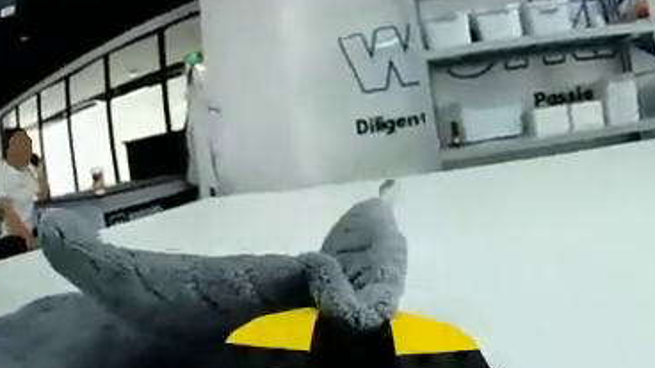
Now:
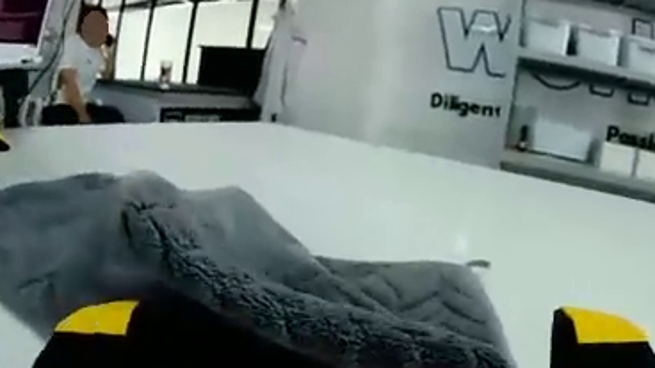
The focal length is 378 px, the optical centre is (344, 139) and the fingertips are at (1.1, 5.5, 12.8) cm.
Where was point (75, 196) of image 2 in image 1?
[43, 320]
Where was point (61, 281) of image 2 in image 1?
out of view
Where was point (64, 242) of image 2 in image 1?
[49, 361]
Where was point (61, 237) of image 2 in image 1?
[43, 358]
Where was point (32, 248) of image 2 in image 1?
out of view
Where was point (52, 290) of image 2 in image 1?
out of view
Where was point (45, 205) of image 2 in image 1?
[18, 334]
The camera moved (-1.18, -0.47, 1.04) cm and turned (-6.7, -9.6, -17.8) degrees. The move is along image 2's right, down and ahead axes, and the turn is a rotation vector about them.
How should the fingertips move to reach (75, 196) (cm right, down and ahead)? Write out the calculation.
Match in image 1: (43, 320)
Lens distortion: too large to triangulate
Estimated depth ~ 24.8 cm
Right of the camera ~ -21.9 cm
Down from the camera ~ 4.7 cm
From the fingertips = (right, down, depth) - fingertips = (-21.9, 4.7, 24.8) - (1.1, 5.5, 12.8) = (-23.0, -0.8, 12.0) cm
Between the fingers? no
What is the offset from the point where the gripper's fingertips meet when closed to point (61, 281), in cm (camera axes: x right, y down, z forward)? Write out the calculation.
Match in image 1: out of view, so can't triangulate
Estimated depth ~ 14.3 cm
Right of the camera ~ -14.6 cm
Down from the camera ~ 7.3 cm
From the fingertips = (right, down, depth) - fingertips = (-14.6, 7.3, 14.3) - (1.1, 5.5, 12.8) = (-15.7, 1.8, 1.5) cm
Between the fingers? no
